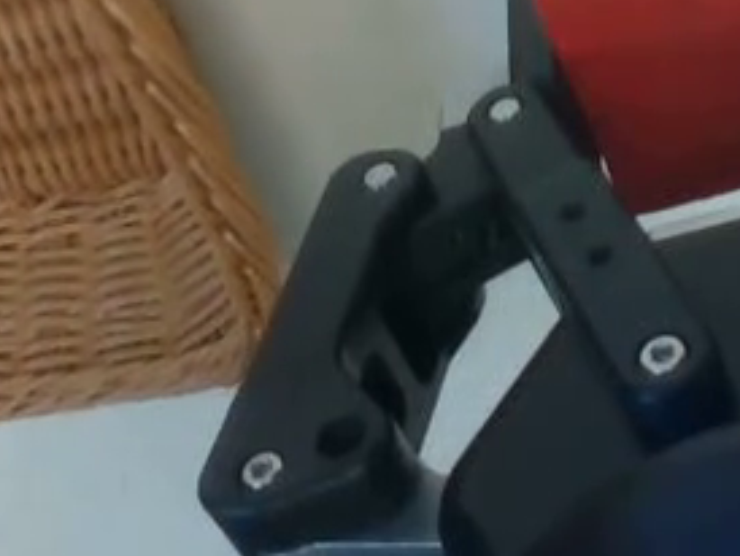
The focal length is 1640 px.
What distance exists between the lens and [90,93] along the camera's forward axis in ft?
1.529

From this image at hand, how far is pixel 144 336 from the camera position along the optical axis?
1.558 ft

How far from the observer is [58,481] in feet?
2.053

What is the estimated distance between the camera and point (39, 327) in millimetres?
488

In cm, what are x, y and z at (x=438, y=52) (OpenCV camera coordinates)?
(1.9, -6.3, 45.7)

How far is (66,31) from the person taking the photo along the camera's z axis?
0.451 meters

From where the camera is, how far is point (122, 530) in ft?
2.120

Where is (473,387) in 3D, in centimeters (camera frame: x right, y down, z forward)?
(3.6, 3.8, 56.4)

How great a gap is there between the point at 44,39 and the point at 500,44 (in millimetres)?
124

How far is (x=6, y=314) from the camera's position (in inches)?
19.49

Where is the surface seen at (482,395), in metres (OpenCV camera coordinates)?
(0.039, 0.041, 0.567)

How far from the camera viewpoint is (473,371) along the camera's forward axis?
559mm

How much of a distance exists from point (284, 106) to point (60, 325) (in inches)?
3.54

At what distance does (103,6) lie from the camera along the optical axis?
14.77 inches
